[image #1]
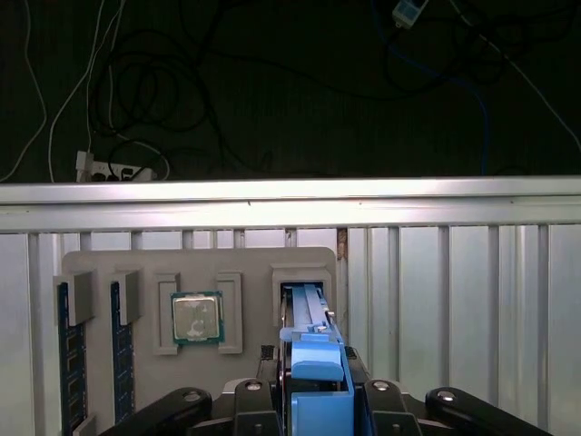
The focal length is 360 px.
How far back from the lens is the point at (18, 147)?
Its depth is about 111.8cm.
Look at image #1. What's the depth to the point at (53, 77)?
111.3cm, roughly.
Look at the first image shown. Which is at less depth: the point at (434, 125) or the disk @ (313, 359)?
The disk @ (313, 359).
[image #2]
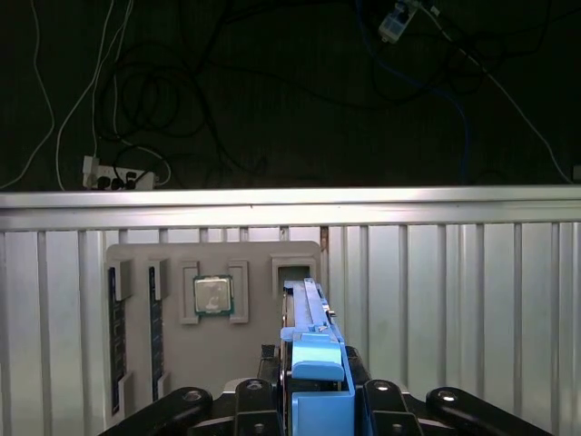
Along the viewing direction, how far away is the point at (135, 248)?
It's 34.6cm away.
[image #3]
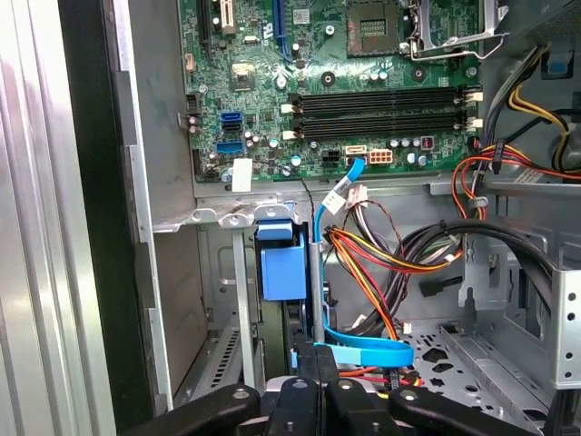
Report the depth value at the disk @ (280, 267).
I'd estimate 17.7cm.
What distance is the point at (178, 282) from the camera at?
Around 26.8cm.
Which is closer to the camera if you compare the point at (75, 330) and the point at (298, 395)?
The point at (298, 395) is closest.
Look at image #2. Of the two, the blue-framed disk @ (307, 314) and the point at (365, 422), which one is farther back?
The blue-framed disk @ (307, 314) sits farther back.
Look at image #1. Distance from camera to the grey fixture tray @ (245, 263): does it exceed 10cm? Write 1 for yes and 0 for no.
1
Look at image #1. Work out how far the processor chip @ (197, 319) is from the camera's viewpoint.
25.9cm from the camera.
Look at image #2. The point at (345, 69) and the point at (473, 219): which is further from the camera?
I'd go with the point at (345, 69).
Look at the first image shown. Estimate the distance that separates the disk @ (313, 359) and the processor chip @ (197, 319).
Around 15.4cm, point to point.
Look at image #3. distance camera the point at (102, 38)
The camera is 14.9cm from the point at (102, 38).
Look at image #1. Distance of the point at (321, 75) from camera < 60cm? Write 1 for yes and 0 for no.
0
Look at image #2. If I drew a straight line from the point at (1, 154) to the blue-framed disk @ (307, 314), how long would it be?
141.2cm
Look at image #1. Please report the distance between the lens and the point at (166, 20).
That's 109.8cm.
